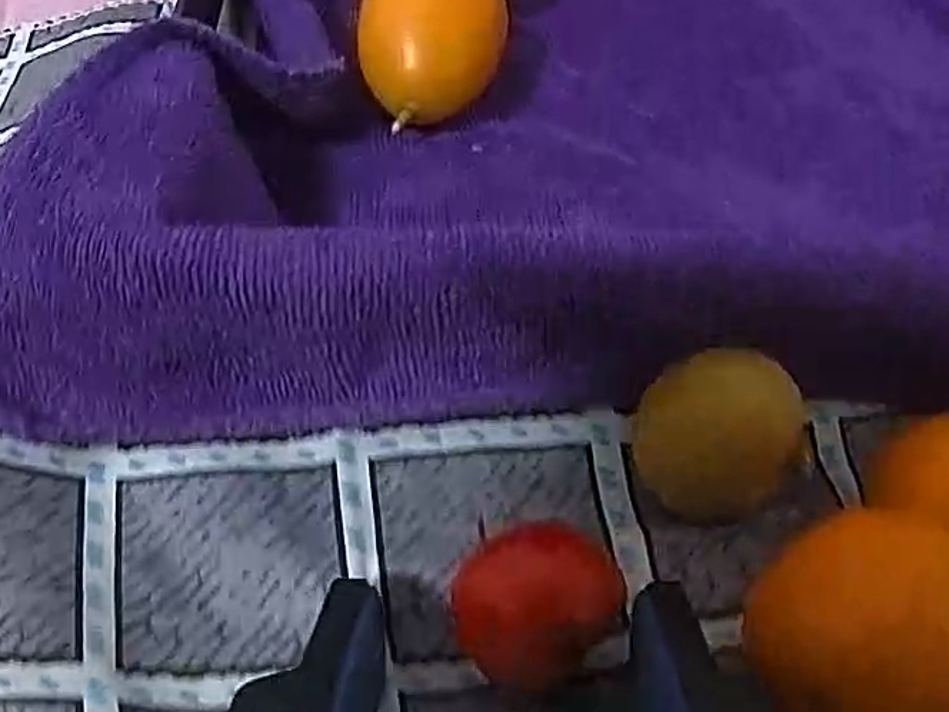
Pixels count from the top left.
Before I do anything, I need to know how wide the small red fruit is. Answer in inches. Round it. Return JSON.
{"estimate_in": 1}
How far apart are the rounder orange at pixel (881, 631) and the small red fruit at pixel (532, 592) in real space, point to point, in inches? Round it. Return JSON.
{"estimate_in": 2}
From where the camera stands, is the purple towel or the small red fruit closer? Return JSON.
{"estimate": "small red fruit"}
